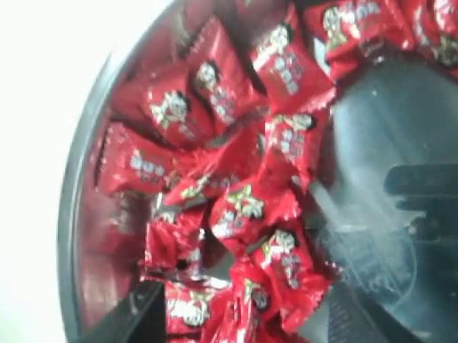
In the left-right direction, the red candy located at (298, 86) is displaced from the claw by 1.9 cm right.
Only counting the approach direction, the red candy located at (298, 86) is forward of the fingertip plane by 6.8 cm.
